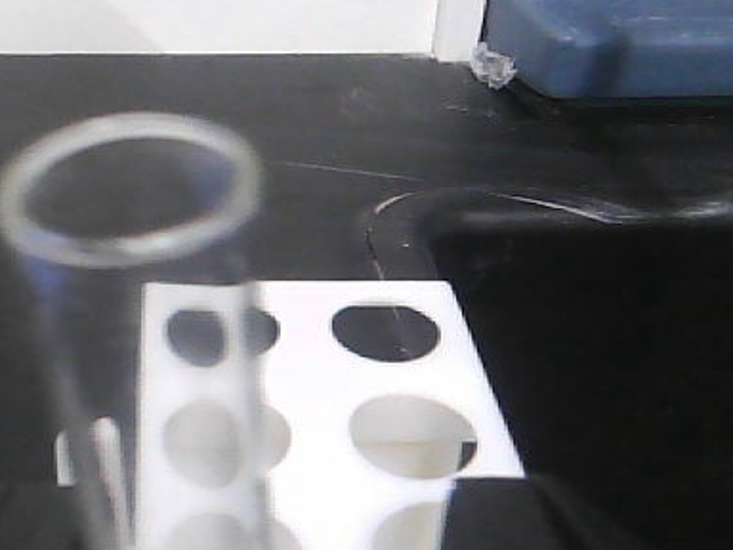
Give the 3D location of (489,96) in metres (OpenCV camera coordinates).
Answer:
(0.070, -0.102, 0.557)

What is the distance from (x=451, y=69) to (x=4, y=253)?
312 mm

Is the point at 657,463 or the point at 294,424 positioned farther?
the point at 657,463

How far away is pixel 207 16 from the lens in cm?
57.5

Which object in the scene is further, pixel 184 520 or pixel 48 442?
pixel 48 442

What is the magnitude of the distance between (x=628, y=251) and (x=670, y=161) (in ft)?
0.232

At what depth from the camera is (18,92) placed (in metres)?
0.514

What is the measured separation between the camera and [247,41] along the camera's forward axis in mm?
588

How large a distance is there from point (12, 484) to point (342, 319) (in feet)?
0.454

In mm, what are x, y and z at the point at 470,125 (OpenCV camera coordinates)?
(55, -81, 521)

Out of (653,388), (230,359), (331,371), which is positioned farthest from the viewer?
(653,388)

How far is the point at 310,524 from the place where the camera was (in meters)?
0.152

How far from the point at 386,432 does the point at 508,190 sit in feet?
0.983

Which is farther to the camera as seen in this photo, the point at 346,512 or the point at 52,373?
the point at 52,373

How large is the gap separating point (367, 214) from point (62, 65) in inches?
9.39

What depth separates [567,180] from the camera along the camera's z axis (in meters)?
0.476

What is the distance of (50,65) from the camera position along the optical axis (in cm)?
55.1

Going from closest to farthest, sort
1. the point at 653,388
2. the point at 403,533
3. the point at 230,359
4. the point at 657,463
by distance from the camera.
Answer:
the point at 230,359 → the point at 403,533 → the point at 653,388 → the point at 657,463

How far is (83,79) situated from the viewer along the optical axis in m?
0.539

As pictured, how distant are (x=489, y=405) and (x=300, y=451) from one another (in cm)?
3.8

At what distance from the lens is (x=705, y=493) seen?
57.4cm

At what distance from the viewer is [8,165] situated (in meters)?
0.444

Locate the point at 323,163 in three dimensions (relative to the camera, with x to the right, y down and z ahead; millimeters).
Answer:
(-22, -56, 472)
